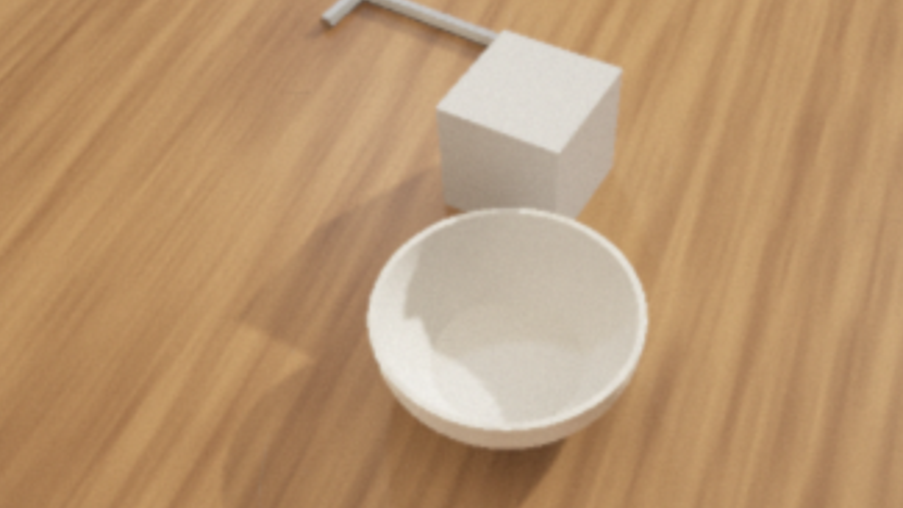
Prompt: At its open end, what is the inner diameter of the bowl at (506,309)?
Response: approximately 3.1 inches

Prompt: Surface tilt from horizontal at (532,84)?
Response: approximately 0 deg

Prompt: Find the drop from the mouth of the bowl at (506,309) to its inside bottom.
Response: approximately 1.1 inches

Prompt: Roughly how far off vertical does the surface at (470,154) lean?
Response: approximately 0 deg

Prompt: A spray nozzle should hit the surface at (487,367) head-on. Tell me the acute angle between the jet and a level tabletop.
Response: approximately 90 deg

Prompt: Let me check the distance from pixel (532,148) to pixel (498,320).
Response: approximately 2.3 inches

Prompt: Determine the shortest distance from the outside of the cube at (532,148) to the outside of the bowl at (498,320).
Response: approximately 0.4 inches

